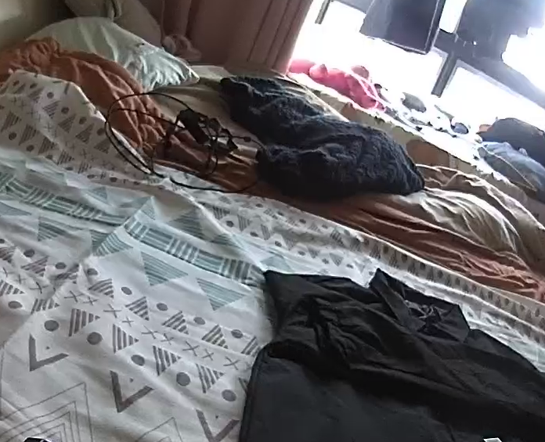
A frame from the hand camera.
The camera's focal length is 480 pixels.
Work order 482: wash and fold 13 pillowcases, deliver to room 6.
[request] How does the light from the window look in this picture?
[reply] Very bright and washed out
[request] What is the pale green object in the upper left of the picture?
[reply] A pillow
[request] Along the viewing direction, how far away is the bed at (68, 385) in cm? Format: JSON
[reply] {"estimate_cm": 35.0}
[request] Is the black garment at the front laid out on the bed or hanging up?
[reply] It is laid out on the bed.
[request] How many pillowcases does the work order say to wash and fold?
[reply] The work order says to wash and fold 13 pillowcases.
